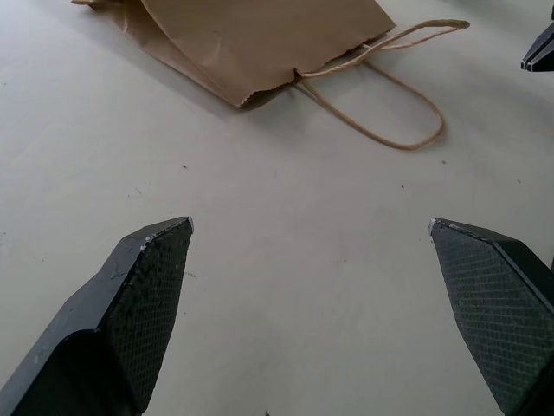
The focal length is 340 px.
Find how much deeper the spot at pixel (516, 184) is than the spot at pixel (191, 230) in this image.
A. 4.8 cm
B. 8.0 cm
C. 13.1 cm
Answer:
C
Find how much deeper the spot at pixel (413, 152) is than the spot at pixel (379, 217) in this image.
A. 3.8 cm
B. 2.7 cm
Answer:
A
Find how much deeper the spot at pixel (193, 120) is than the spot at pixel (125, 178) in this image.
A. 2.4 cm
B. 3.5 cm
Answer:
B
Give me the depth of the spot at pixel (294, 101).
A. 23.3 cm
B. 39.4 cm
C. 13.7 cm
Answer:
A
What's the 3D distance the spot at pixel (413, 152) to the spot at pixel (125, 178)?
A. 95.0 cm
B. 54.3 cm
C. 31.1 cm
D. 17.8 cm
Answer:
D
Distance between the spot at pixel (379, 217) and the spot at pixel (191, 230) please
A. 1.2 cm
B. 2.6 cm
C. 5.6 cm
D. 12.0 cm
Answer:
D
